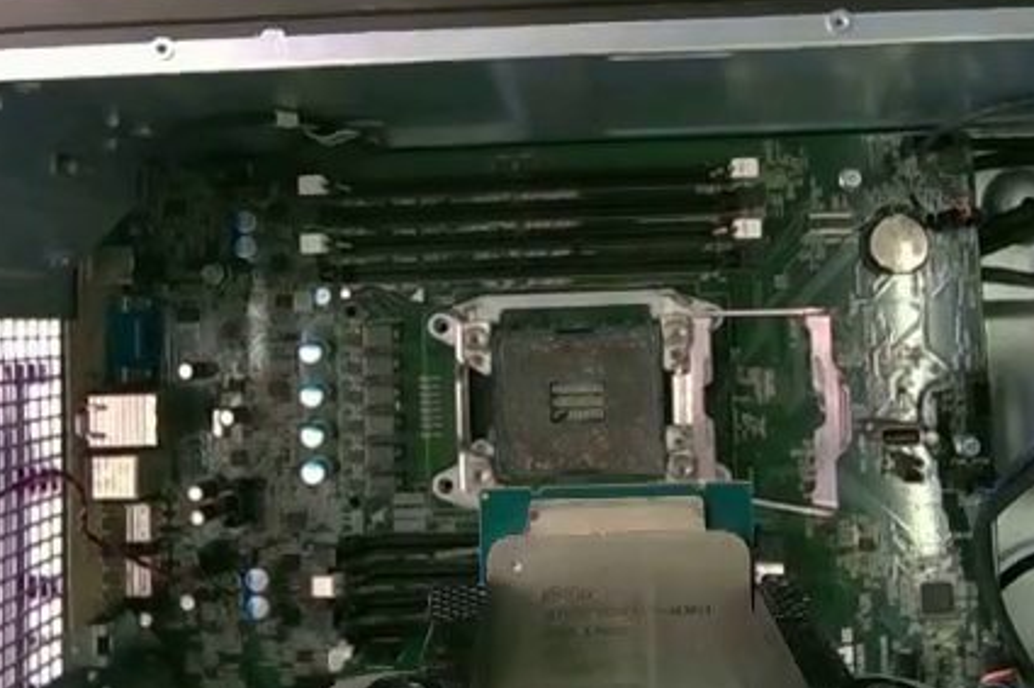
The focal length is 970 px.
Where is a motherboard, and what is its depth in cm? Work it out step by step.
Location: (405, 334)
Endpoints: (154, 421), (986, 421)
Size in the image = 986 - 154 = 832 px
Actual size ≈ 28.4 cm
Depth = focal length × actual size / size in the image = 970 × 28.4 / 832 = 33.1 cm
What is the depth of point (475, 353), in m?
0.336
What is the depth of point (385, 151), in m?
0.344
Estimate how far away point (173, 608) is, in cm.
33.4
